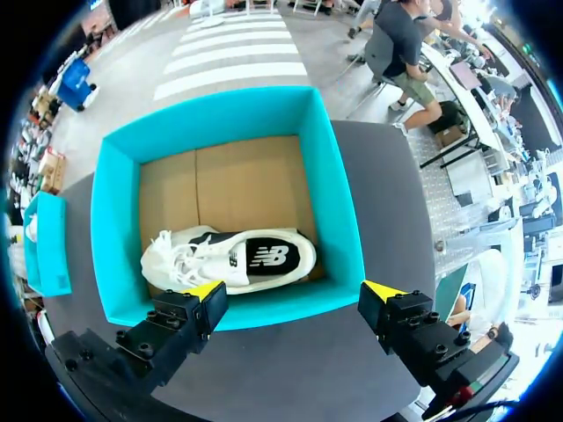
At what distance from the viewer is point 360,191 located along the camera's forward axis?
0.373 m

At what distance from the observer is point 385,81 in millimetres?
929

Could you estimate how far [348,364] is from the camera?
307 mm

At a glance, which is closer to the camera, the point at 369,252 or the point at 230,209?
the point at 230,209

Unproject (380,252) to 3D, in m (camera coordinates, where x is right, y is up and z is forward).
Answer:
(0.184, -0.077, 0.359)

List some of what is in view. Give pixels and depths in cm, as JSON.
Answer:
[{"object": "white shoe", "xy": [234, 258], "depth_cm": 21.3}]

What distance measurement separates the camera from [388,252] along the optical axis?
36.2cm

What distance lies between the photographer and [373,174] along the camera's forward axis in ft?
1.262

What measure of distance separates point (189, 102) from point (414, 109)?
223.7 cm

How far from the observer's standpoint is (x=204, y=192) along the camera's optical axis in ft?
1.029

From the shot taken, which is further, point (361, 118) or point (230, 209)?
point (361, 118)

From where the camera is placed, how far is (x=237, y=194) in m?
0.323

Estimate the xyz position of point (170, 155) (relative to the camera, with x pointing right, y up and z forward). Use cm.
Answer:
(-25.6, 12.7, 30.6)

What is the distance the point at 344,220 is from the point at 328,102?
152.6 cm

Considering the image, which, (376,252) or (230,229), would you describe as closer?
(230,229)

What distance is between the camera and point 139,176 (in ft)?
0.946

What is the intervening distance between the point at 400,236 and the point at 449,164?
181.4 centimetres

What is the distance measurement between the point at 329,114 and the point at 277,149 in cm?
126.3
